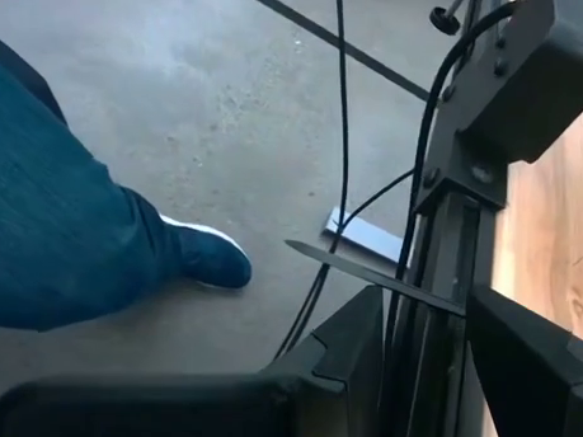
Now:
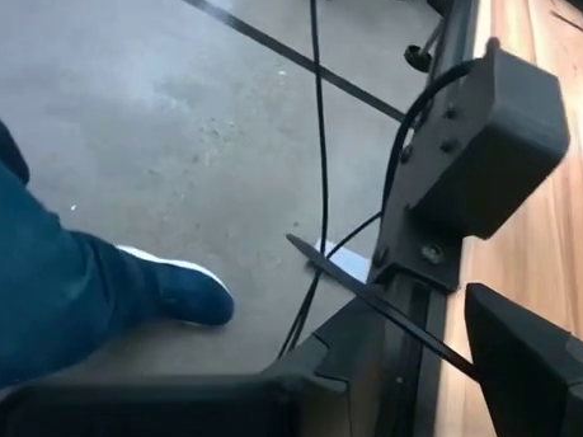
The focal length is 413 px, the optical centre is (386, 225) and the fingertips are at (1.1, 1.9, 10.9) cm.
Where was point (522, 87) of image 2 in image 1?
[578, 6]
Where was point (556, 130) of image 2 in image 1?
out of view
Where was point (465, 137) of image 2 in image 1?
[518, 60]
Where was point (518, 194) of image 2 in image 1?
[568, 113]
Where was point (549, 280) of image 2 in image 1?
out of view
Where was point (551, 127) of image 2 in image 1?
out of view
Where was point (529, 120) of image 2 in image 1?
out of view
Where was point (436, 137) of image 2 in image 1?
[485, 67]
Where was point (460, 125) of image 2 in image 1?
[510, 52]
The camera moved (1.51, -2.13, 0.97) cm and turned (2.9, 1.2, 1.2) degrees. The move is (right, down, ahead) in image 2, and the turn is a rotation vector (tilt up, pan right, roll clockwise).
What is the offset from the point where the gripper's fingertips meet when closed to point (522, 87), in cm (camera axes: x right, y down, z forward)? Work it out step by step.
Match in image 1: (578, 6)
Lens distortion: small
Without the rotation = (578, 6) rotated by (-2.9, -1.2, -1.2) degrees = (559, 30)
Disparity in y = 30 − 87 = -57 px
Pixels from centre = 30 − 225 = -195 px
Depth = (focal length × move down − pixels from centre × move ahead) / disparity = (413 × (-2.13) − (-195) × 0.97) / (-57) = (-879.69 − (-189.15)) / (-57) = -690.54 / (-57) = 12.1 cm
Right of the camera = (x − centre x) × depth / focal length = (522 − 386) × 12.1 / 413 = 4.0 cm
Down from the camera = (y − centre y) × depth / focal length = (87 − 225) × 12.1 / 413 = -4.0 cm
From the fingertips = (right, down, depth) − fingertips = (4.0, -4.0, 12.1) − (1.1, 1.9, 10.9) = (2.9, -5.9, 1.2) cm
Would closing now pinch that exact spot? no
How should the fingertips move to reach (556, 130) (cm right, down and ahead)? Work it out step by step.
Match in image 1: out of view, so can't triangulate
Depth by eye ≈ 11.5 cm
Right of the camera = (x − centre x) × depth / focal length = (556 − 386) × 11.5 / 413 = 4.7 cm
Down from the camera = (y − centre y) × depth / focal length = (130 − 225) × 11.5 / 413 = -2.6 cm
From the fingertips = (right, down, depth) − fingertips = (4.7, -2.6, 11.5) − (1.1, 1.9, 10.9) = (3.6, -4.5, 0.6) cm
Would closing now pinch that exact spot? no
